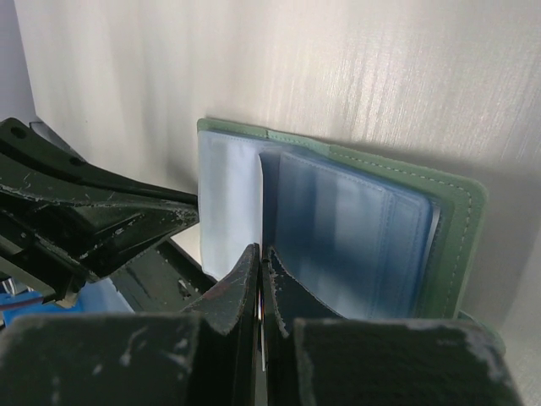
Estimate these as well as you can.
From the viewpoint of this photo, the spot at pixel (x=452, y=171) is 4 in away.
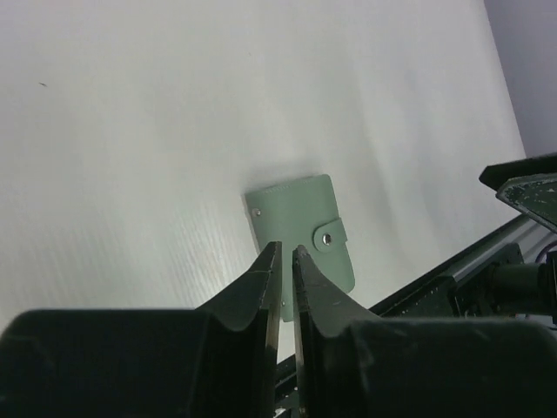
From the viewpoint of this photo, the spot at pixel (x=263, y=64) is 12 in away.
